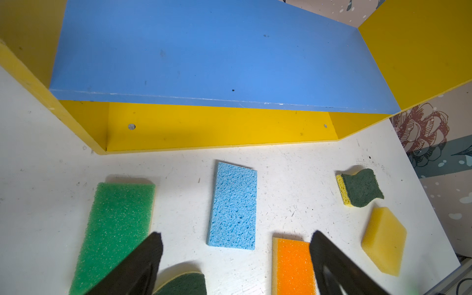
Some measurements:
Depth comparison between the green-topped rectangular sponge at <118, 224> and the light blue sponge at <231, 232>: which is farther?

light blue sponge

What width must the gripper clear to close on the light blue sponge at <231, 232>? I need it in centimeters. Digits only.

7.4

